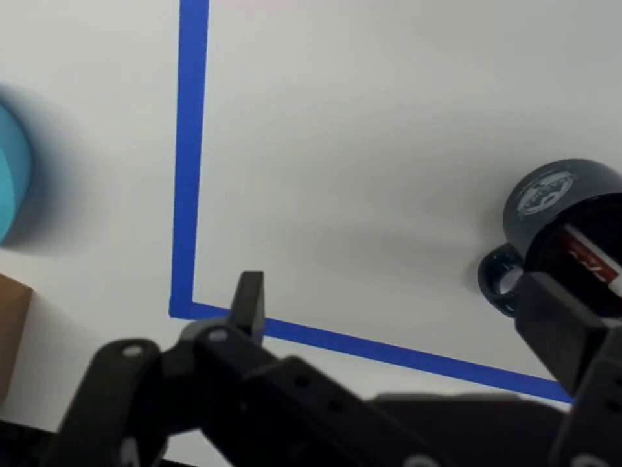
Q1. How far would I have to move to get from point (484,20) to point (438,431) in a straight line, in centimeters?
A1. 33.3 centimeters

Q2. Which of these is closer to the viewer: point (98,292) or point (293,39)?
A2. point (293,39)

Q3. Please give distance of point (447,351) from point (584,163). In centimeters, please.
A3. 21.6 centimeters

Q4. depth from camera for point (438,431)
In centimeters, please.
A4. 8.7 centimeters

